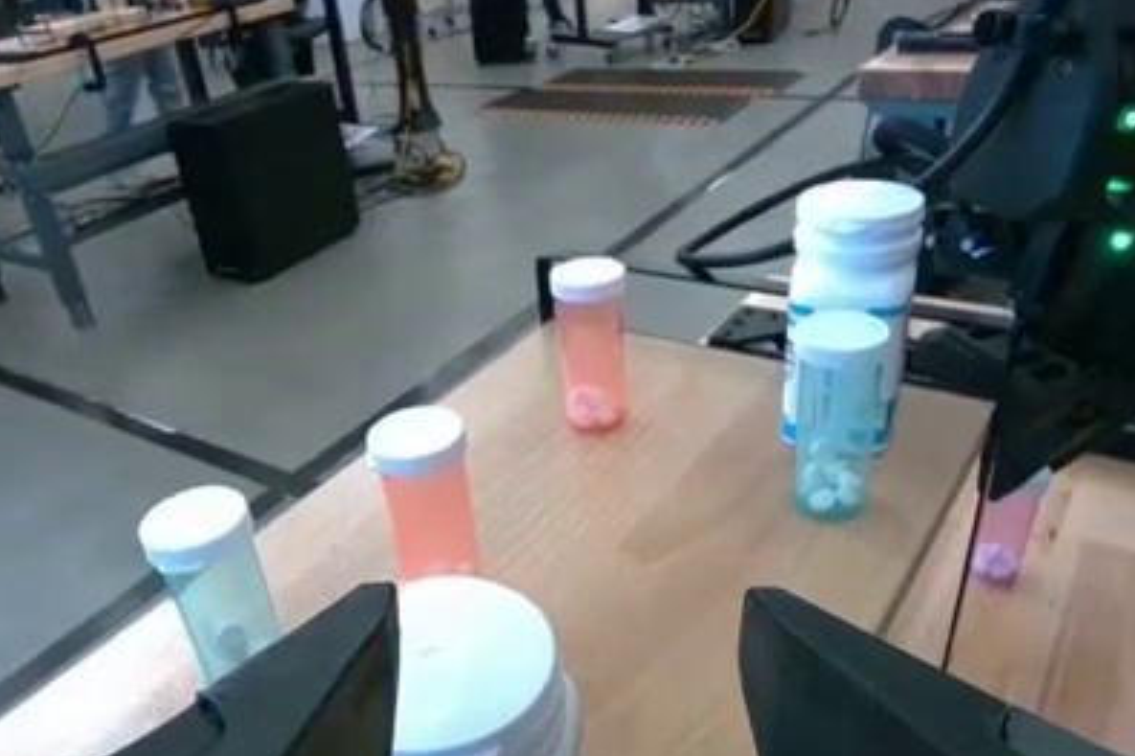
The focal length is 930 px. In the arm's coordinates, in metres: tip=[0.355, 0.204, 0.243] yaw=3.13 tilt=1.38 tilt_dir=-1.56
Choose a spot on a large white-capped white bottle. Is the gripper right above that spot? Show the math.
Large white-capped white bottle: pixel (475, 737)
Going straight down, the gripper lands: below the image
Gap right in the image: about -0.018 m
Gap up in the image: about 0.010 m
Image right, in the arm's axes = (cos(yaw), sin(yaw)) = (cos(3.13), sin(3.13)) = (-1.000, 0.012)
Image up, in the arm's axes = (-sin(yaw), cos(yaw)) = (-0.012, -1.000)
Move = gap right * image right + gap up * image up = -0.018 * (-1.000, 0.012) + 0.010 * (-0.012, -1.000) = (0.018, -0.010) m
New position = tip + move = (0.355, 0.204) + (0.018, -0.010) = (0.373, 0.194) m
Length of the move = sqrt(0.018^2 + (-0.010)^2) = 0.021 m
Lined up (within 0.02 m)? 0.021 >= 0.02, so no
